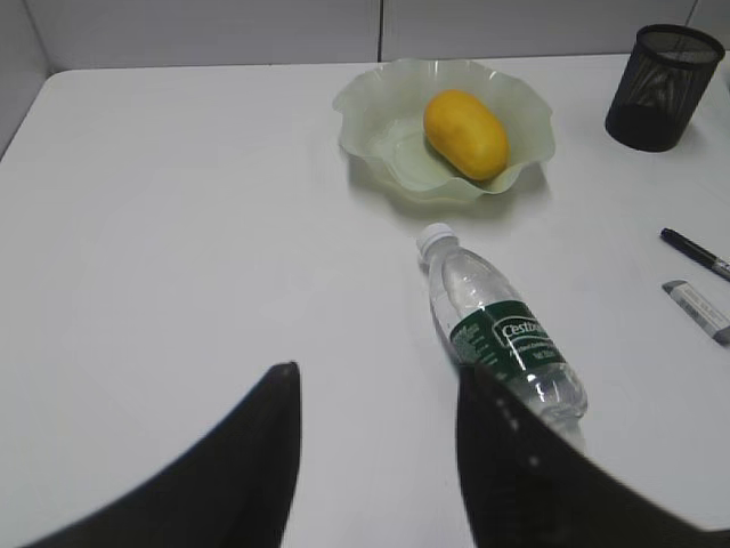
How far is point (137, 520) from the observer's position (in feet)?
0.22

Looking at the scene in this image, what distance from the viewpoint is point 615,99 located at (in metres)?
0.59

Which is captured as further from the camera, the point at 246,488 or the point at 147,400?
the point at 147,400

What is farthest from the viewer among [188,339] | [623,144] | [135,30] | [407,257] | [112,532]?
[135,30]

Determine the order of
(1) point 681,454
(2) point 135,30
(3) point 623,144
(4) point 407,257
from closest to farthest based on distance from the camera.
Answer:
(1) point 681,454
(4) point 407,257
(3) point 623,144
(2) point 135,30

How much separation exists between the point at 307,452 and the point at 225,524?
0.31 m

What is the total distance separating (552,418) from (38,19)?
65.1 cm

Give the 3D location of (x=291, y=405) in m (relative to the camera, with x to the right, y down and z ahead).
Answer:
(-0.014, 0.029, 0.106)

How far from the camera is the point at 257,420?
91 mm

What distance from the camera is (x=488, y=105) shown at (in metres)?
0.58

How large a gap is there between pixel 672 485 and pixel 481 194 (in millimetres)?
281

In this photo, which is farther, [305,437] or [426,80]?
[426,80]

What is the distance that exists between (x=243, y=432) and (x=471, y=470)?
44mm

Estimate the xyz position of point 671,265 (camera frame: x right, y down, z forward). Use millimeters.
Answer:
(257, 10, 475)

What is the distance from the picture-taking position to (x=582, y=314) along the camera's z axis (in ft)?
1.44

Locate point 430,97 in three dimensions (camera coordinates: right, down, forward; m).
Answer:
(0.070, -0.166, 0.600)

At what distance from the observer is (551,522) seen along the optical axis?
0.07 metres

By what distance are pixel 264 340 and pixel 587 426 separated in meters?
0.23

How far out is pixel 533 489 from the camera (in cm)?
7.3

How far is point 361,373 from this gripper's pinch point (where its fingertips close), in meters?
0.28

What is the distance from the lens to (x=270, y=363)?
402 mm

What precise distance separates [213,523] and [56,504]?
338 mm

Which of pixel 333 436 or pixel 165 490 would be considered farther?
pixel 333 436

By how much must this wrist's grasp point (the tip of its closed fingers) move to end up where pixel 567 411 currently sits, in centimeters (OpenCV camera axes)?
(12.2, 6.6, 22.7)

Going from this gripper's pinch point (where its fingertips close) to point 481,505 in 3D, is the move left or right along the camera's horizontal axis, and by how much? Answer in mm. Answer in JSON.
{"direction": "right", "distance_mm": 18}

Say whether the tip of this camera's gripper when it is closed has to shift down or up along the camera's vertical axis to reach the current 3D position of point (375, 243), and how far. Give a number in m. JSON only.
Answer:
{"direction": "up", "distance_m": 0.040}

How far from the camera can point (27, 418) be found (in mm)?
371
